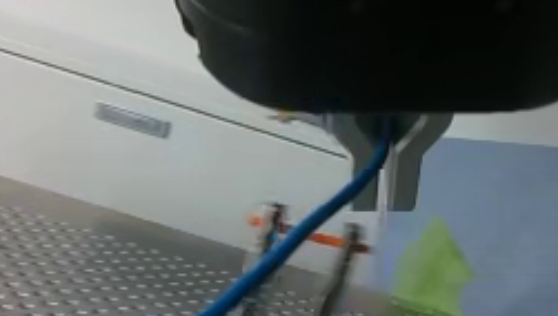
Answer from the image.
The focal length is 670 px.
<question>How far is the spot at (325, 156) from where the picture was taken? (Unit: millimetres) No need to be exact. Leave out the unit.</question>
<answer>1065</answer>
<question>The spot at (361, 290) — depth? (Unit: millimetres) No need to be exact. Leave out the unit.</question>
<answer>617</answer>
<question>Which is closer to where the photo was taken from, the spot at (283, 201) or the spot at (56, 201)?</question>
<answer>spot at (56, 201)</answer>
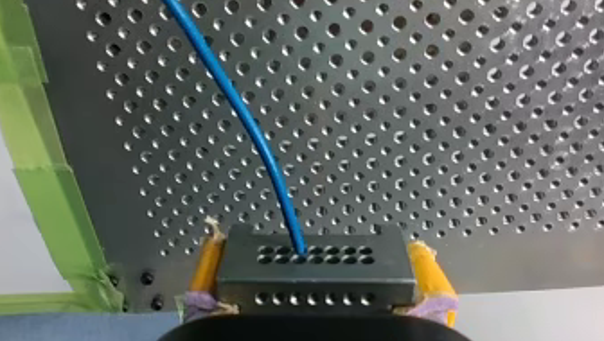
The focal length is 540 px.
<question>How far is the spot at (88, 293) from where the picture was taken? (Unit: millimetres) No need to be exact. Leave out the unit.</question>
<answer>469</answer>
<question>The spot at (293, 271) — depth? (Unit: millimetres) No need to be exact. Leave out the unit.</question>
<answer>111</answer>
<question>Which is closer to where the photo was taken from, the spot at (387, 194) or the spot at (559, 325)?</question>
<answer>spot at (387, 194)</answer>
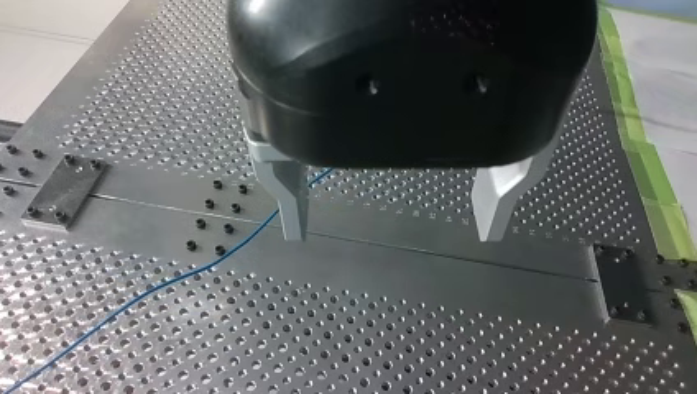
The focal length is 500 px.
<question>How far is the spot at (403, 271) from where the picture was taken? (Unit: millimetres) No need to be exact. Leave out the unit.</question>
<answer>538</answer>
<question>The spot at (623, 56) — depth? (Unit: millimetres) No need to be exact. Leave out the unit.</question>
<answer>888</answer>
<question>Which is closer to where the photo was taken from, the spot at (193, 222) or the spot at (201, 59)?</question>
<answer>spot at (193, 222)</answer>
